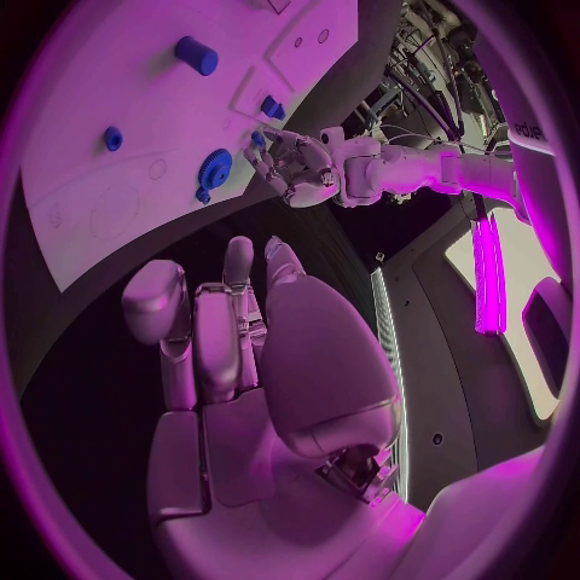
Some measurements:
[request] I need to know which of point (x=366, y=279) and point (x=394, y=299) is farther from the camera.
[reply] Point (x=366, y=279)
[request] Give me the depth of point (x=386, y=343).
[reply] 1.88m
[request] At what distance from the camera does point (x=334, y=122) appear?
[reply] 0.45m
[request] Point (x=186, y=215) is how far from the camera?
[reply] 0.25m
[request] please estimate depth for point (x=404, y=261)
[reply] 2.37m
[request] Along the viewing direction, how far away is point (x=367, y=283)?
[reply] 2.57m
